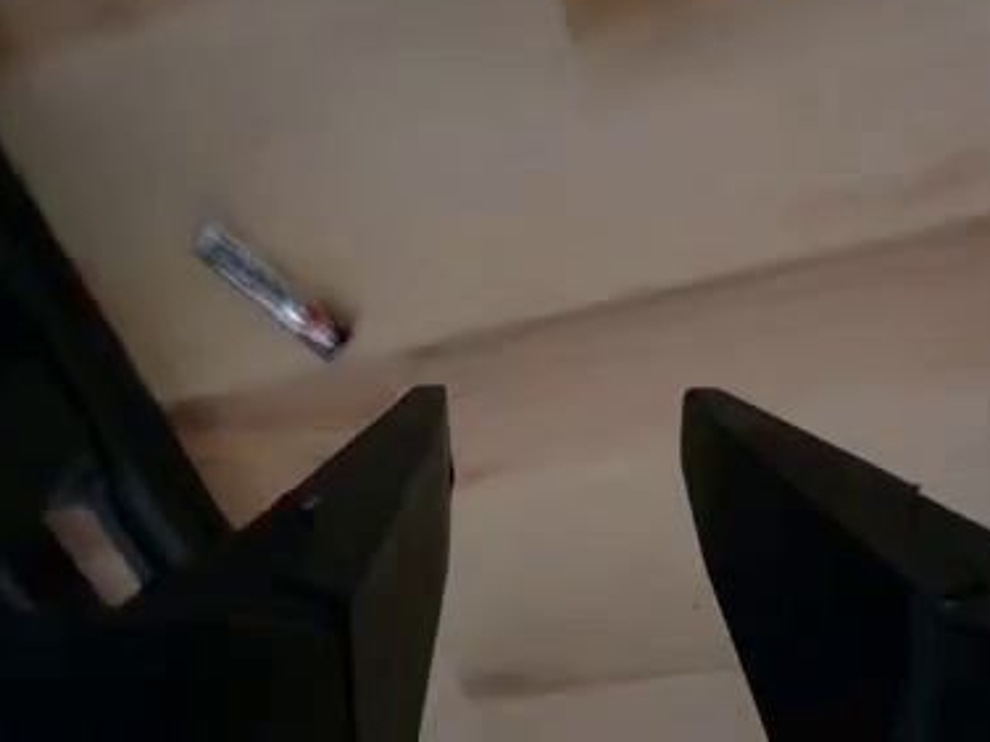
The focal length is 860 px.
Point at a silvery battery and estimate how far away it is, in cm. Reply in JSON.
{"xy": [298, 311], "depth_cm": 21.0}
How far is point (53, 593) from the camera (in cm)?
23.7
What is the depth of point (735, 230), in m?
0.193
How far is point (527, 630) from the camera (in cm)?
26.3
